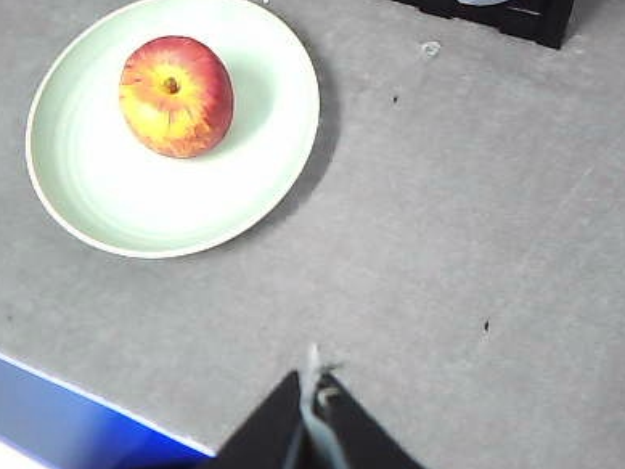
In camera coordinates, the apple seen at x=174, y=97 has a depth of 17.2 in.
From the lens, the plate seen at x=108, y=188 is about 19.1 in away.
The range from the camera to the point at x=394, y=76 is 19.5 in.
The distance between the camera and the point at x=402, y=40 comes out to 19.8 in.
The real-world distance between the apple seen at x=174, y=97 and the point at x=188, y=370 is approximately 6.5 in.
The photo places the point at x=188, y=370 at a depth of 17.2 in.
The point at x=529, y=447 and the plate seen at x=108, y=188 sit about 12.1 in from each other.
The range from the camera to the point at x=376, y=105 is 19.2 in.
